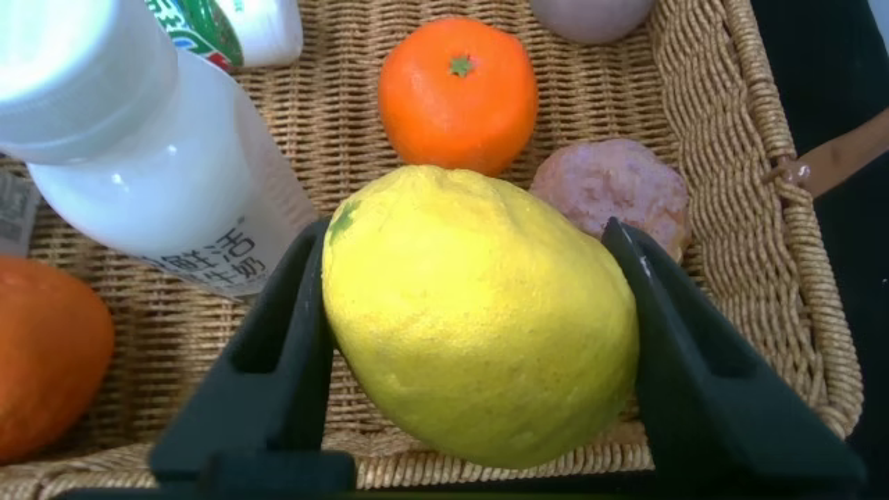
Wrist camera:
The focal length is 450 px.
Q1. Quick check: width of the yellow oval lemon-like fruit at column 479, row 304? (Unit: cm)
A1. 7.3 cm

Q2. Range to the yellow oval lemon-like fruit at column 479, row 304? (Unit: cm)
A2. 7.9 cm

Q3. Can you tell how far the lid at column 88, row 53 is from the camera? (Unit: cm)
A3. 7.6 cm

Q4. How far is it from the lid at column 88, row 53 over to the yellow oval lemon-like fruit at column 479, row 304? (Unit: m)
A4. 0.079 m

